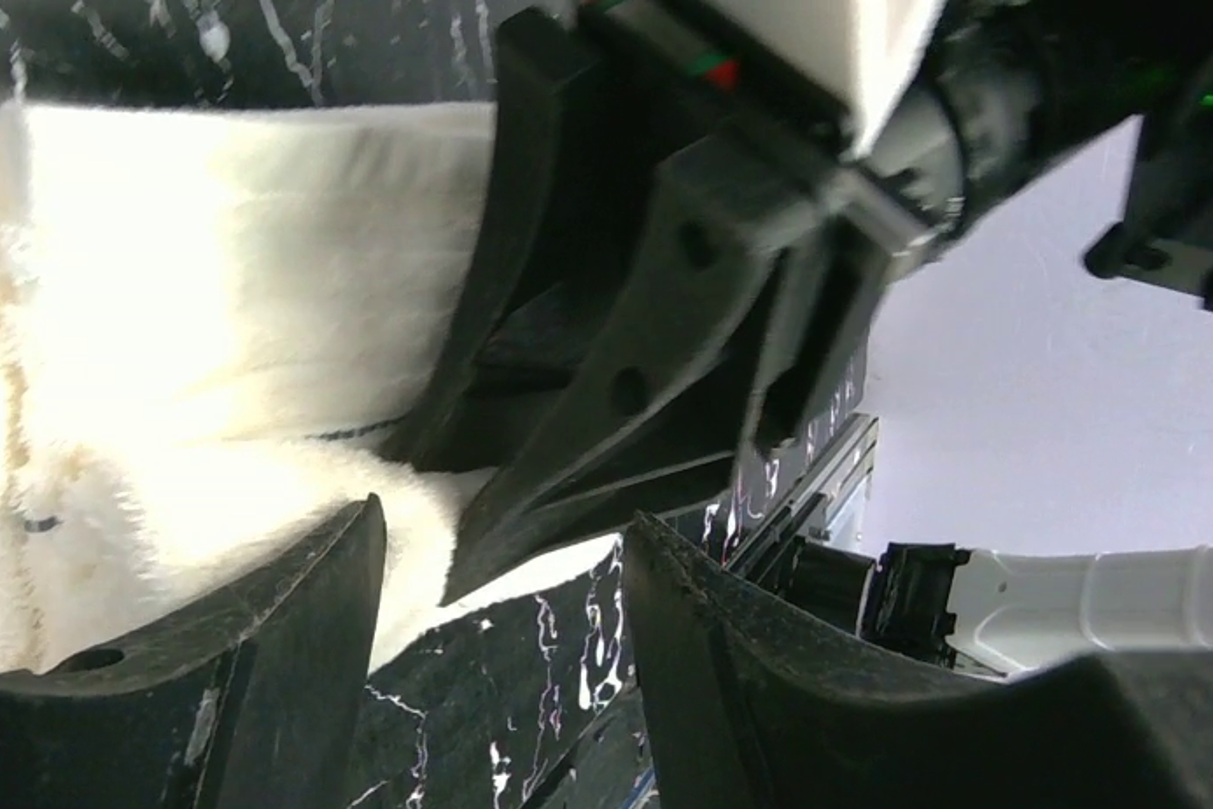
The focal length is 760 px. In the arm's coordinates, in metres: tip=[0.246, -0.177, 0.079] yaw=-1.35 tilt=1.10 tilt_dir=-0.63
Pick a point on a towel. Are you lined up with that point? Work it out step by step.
Towel: pixel (168, 279)
Going straight down, the gripper lands at: (415, 501)
Offset right in the image ≈ -0.032 m
Offset up in the image ≈ 0.047 m
Image right, in the arm's axes = (cos(yaw), sin(yaw)) = (cos(-1.35), sin(-1.35)) = (0.219, -0.976)
Image up, in the arm's axes = (-sin(yaw), cos(yaw)) = (0.976, 0.219)
Move = offset right · image right + offset up · image up = -0.032 · (0.219, -0.976) + 0.047 · (0.976, 0.219) = (0.039, 0.042) m
Target = tip + move = (0.246, -0.177) + (0.039, 0.042) = (0.285, -0.135) m
Distance to move = √(0.039² + 0.042²) = 0.057 m
Lined up (within 0.02 m)? 0.057 ≥ 0.02, so no
